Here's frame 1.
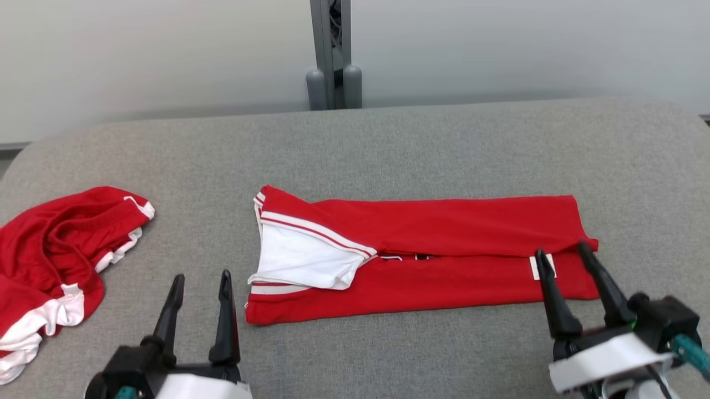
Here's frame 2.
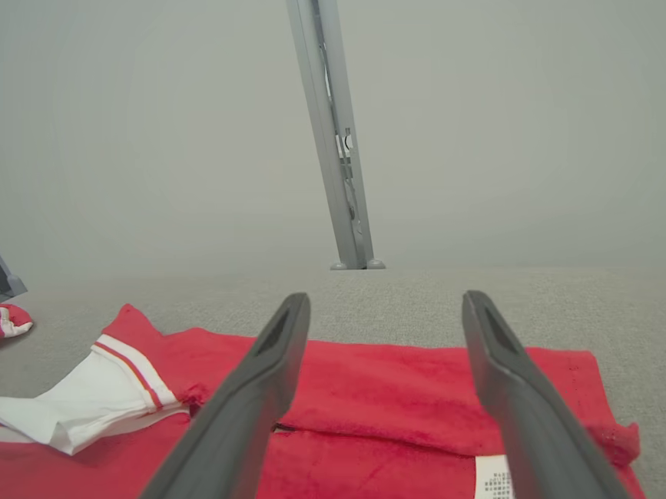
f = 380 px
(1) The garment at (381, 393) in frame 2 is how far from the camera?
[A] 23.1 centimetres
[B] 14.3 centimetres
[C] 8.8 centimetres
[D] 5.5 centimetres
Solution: [A] 23.1 centimetres
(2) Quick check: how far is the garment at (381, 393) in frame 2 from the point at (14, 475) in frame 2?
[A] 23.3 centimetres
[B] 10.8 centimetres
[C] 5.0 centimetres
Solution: [A] 23.3 centimetres
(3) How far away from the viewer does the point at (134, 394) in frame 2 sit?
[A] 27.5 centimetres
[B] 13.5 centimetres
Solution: [A] 27.5 centimetres
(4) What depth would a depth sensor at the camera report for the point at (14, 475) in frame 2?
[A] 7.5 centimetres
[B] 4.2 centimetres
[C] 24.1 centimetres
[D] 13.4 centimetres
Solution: [C] 24.1 centimetres
